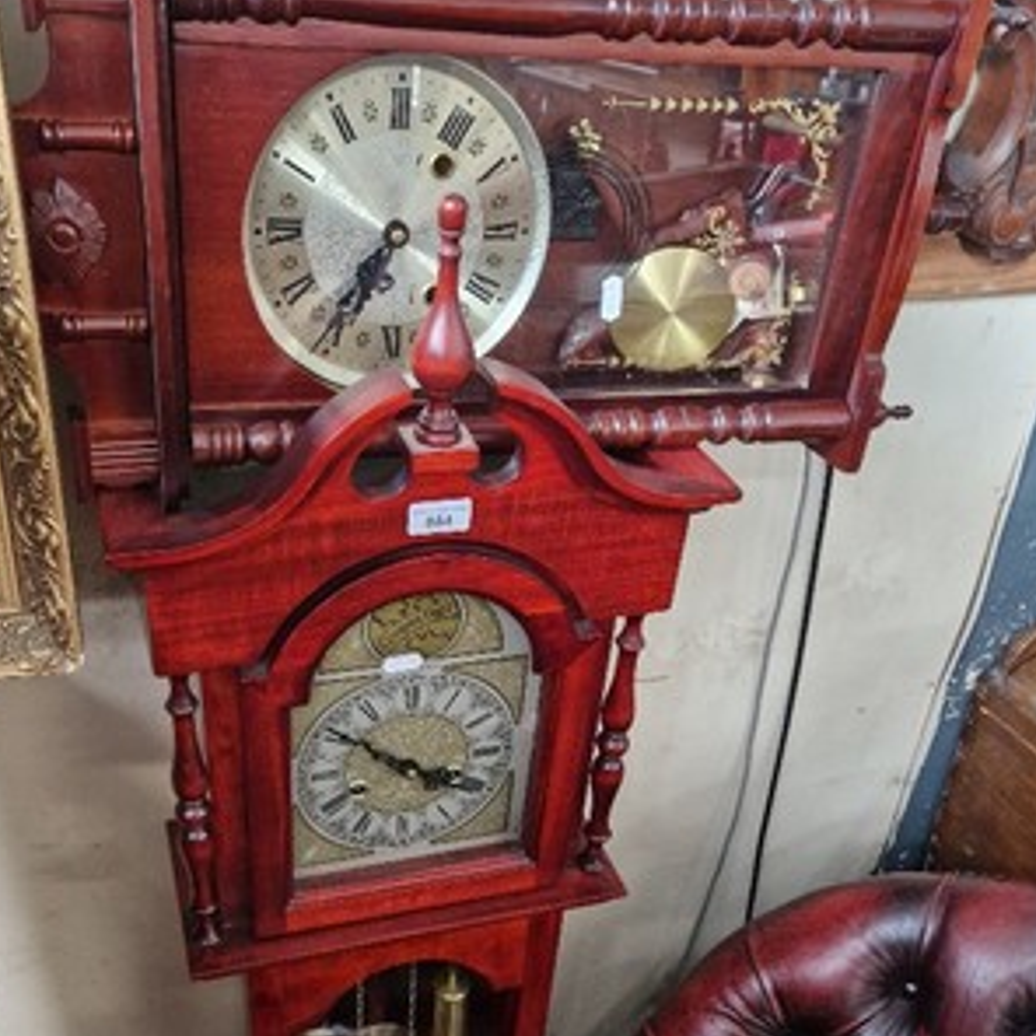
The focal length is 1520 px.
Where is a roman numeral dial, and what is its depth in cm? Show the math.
Position in the image: (386, 211)
Endpoints: (271, 337), (505, 92)
Span in pixels = sqrt((505 - 271)**2 + (337 - 92)**2) = 339 px
Real span ~ 22.7 cm
Depth = focal length * real span / span in pixels = 1520 * 22.7 / 339 = 101.8 cm
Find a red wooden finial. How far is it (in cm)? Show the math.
Position in the image: (442, 337)
Endpoints: (435, 446), (453, 194)
Span in pixels = sqrt((453 - 435)**2 + (446 - 194)**2) = 253 px
Real span ~ 15.2 cm
Depth = focal length * real span / span in pixels = 1520 * 15.2 / 253 = 91.3 cm
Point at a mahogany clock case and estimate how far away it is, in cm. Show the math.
Position in the image: (575, 274)
Endpoints: (29, 190), (932, 183)
Span in pixels = sqrt((932 - 29)**2 + (190 - 183)**2) = 903 px
Real span ~ 61.1 cm
Depth = focal length * real span / span in pixels = 1520 * 61.1 / 903 = 102.8 cm
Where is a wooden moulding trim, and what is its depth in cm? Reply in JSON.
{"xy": [554, 12], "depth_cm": 95.0}
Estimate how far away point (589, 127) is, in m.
1.028
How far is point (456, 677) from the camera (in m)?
1.144
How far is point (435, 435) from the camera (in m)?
0.975
